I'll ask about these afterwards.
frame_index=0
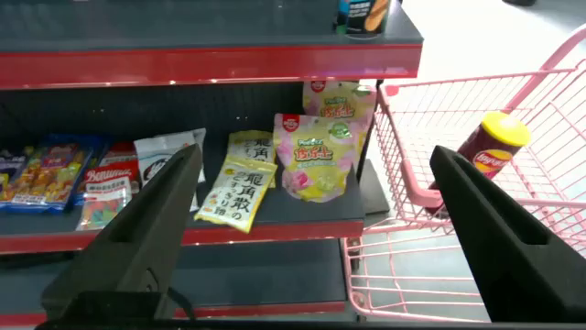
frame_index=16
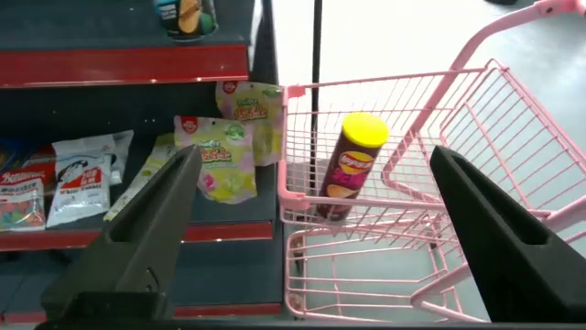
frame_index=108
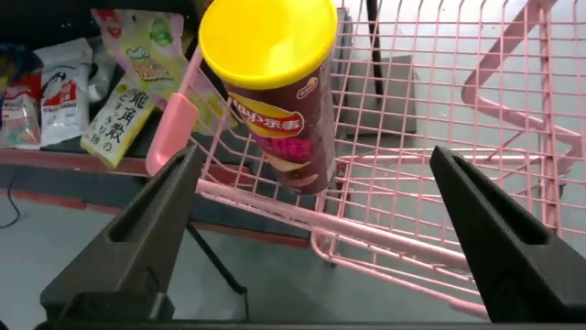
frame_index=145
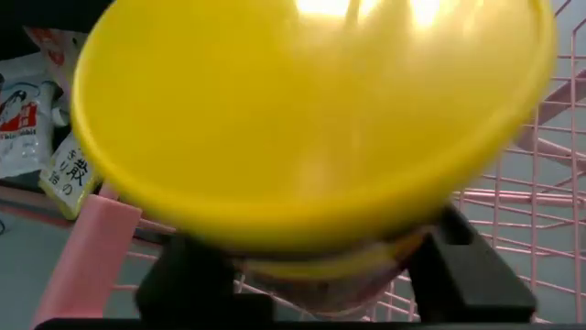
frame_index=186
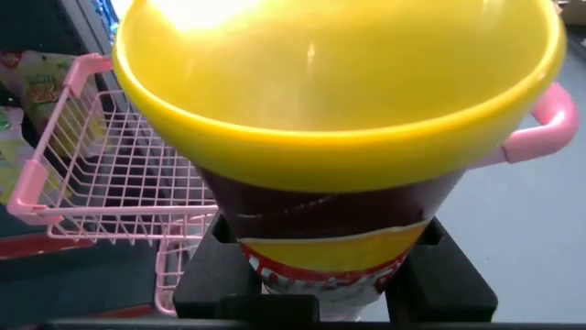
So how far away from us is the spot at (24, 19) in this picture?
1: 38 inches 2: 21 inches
2: 21 inches
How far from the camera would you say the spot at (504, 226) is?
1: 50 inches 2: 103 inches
1: 50 inches
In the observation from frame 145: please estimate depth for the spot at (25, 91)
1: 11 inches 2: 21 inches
2: 21 inches
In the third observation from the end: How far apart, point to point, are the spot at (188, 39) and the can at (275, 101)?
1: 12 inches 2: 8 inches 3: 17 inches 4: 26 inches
1: 12 inches
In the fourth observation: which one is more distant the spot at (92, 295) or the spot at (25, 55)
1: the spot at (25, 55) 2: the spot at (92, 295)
1: the spot at (25, 55)
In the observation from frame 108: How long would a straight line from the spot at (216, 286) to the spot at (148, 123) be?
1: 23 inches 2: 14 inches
1: 23 inches
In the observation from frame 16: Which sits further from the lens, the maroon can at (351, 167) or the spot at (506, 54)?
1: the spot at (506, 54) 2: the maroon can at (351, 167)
1: the spot at (506, 54)
